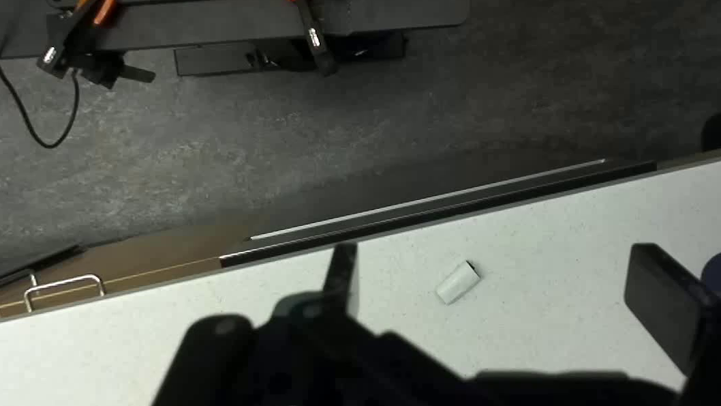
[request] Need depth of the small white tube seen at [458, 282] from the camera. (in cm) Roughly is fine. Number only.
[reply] 60
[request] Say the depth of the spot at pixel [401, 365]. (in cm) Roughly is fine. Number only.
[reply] 9
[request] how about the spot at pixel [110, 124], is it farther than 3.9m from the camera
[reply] nope
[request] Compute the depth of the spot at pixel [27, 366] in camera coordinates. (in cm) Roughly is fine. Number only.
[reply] 64
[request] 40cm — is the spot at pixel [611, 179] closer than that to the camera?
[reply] nope
